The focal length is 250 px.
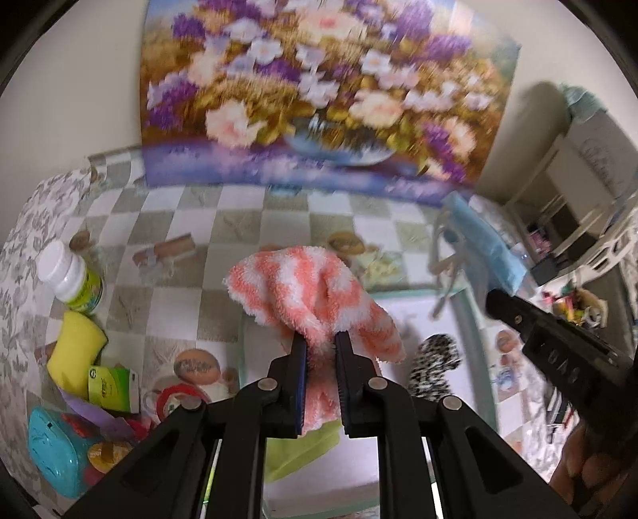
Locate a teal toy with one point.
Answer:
(54, 447)

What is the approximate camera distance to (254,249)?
0.30 m

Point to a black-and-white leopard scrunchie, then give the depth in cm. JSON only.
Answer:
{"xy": [435, 371], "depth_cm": 22.9}

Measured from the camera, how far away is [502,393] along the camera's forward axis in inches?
10.29

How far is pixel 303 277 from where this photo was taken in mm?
116

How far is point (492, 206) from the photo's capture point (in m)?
0.48

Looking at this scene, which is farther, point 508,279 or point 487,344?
point 487,344

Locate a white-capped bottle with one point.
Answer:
(72, 278)

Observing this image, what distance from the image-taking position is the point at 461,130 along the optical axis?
1.000 feet

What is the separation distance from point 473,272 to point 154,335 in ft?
1.02

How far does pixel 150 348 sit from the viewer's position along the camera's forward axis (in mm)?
218

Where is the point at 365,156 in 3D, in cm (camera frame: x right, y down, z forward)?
(7.3, -18.0, 33.9)

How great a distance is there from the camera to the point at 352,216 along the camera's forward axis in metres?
0.36

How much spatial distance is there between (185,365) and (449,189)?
19.37 inches

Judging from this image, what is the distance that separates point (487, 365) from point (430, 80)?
1.344ft

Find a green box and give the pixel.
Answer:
[112,389]

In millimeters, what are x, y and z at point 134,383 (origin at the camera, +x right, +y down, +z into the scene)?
(-196, 116, 188)

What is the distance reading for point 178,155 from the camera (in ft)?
0.97

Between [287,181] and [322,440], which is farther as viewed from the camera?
[287,181]

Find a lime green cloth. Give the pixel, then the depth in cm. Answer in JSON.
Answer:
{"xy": [303, 447], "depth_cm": 18.9}

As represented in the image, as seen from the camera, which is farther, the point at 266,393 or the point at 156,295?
the point at 156,295

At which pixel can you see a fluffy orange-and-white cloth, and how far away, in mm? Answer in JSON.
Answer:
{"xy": [311, 296], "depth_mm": 116}

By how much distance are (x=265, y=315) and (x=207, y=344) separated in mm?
163
